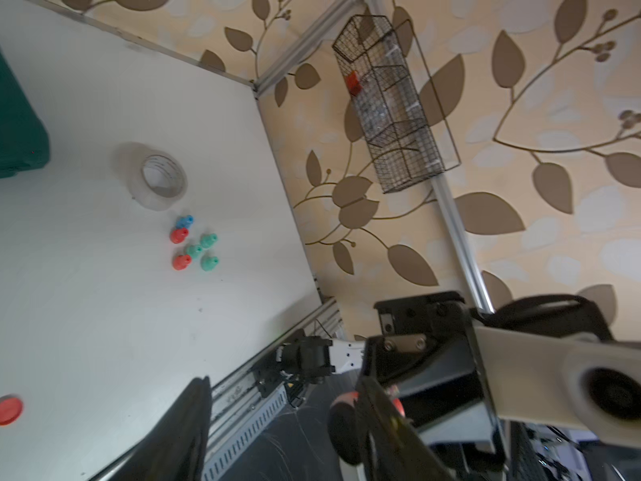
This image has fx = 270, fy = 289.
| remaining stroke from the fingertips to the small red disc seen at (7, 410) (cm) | 13.4 |
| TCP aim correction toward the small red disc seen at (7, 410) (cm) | left 32.6 and down 22.1 |
